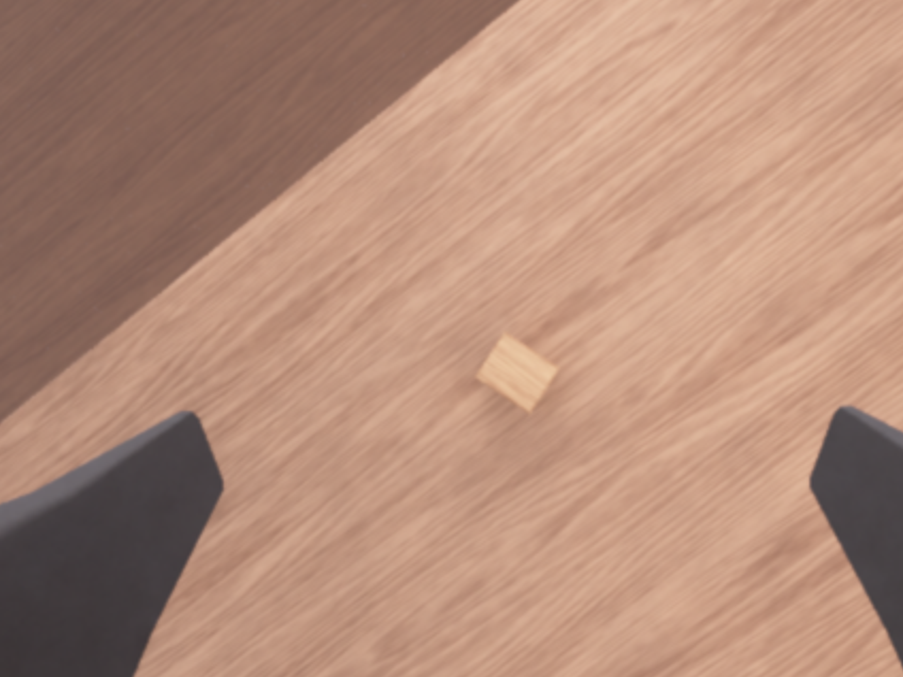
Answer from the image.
Question: L/R offset to the surface at [162, 401] from the tips? (Unit: cm) No need to be exact. Digits only. Count right as positive.
Answer: -25

Question: From the TCP, which is closer: the block or the surface at [735, 654]?
Answer: block

Question: Across and up/down, how far is the surface at [710, 50] from where the TCP is pointing? (Unit: cm) No need to be exact. Digits only. Positive means right and down.
Answer: 13, -7

Question: With 70 cm more along my pointing direction, would I still be short of the surface at [710, 50]? True or false?
Answer: False

Question: What's the along-axis gap between the gripper tips and the surface at [162, 401]? (Unit: cm) No need to be exact. Digits only.
Answer: 24

